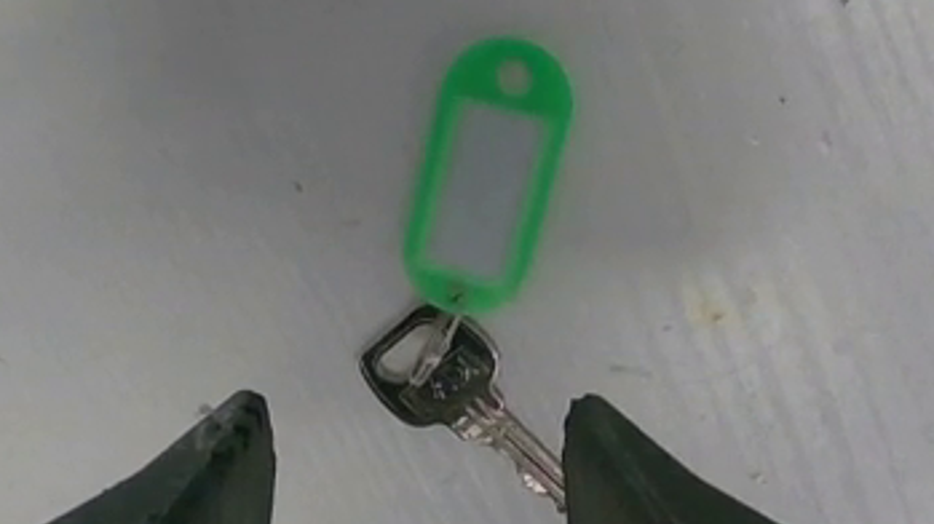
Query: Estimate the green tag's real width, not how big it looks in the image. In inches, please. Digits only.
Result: 0.8
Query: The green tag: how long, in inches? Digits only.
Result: 2.0
